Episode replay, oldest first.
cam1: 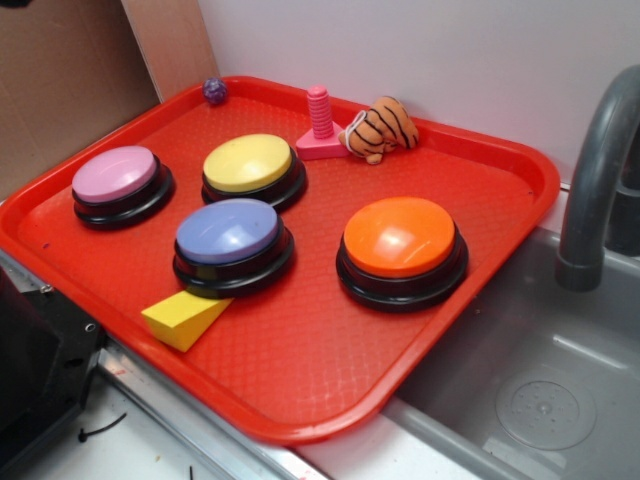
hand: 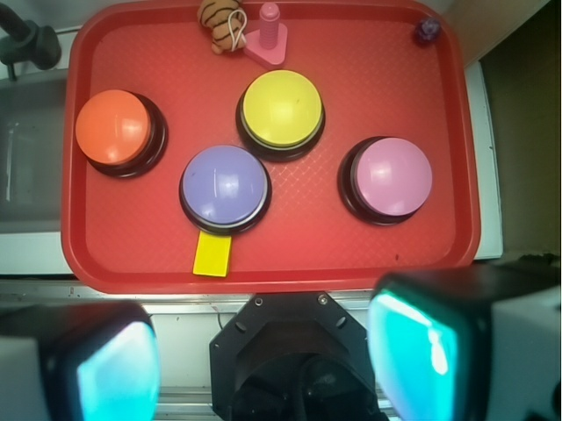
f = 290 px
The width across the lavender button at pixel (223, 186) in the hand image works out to 80 millimetres.
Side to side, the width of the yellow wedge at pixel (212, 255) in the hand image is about 31 millimetres.
